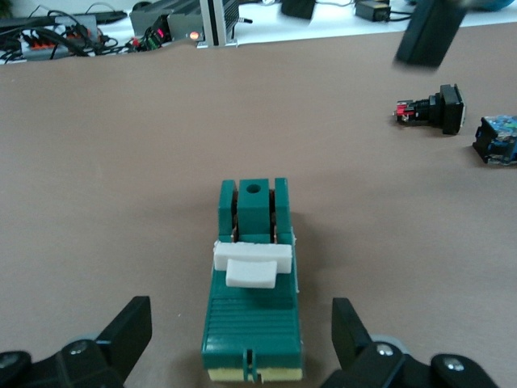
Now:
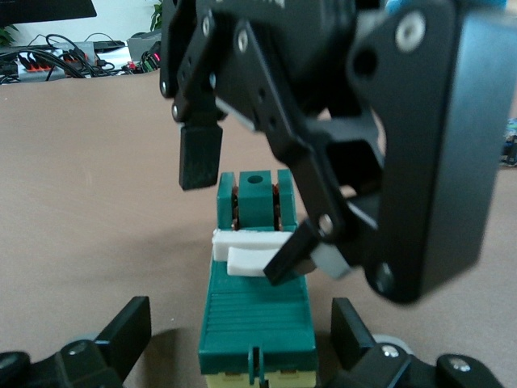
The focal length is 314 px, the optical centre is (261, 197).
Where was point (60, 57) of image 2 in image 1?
[64, 35]
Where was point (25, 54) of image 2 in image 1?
[28, 32]
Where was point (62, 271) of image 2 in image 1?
[79, 266]
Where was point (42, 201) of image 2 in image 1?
[56, 195]
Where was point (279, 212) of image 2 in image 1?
[275, 221]
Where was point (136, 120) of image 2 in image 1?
[141, 106]
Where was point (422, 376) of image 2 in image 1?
on the gripper
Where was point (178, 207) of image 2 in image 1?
[183, 203]
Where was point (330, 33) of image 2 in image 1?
moved
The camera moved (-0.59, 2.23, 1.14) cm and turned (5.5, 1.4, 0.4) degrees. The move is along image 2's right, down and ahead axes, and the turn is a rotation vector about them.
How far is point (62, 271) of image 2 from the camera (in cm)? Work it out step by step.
Same point in image 1: (79, 266)
Lens distortion: small
Corrected for the turn = (79, 266) rotated by (-5.5, -1.4, -0.4) degrees = (64, 301)
Parallax in y = 301 - 271 = 30 px
Pixels from centre = 301 - 197 = 104 px
Depth = (focal length * move down - pixels from centre * move ahead) / parallax = (314 * 2.23 - 104 * 1.14) / 30 = (700.22 - 118.56) / 30 = 581.66 / 30 = 19.4 cm
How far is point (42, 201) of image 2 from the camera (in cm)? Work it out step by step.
Same point in image 1: (56, 195)
Lens distortion: small
Corrected for the turn = (56, 195) rotated by (-5.5, -1.4, -0.4) degrees = (44, 227)
Parallax in y = 227 - 201 = 26 px
Pixels from centre = 227 - 197 = 30 px
Depth = (focal length * move down - pixels from centre * move ahead) / parallax = (314 * 2.23 - 30 * 1.14) / 26 = (700.22 - 34.2) / 26 = 666.02 / 26 = 25.6 cm
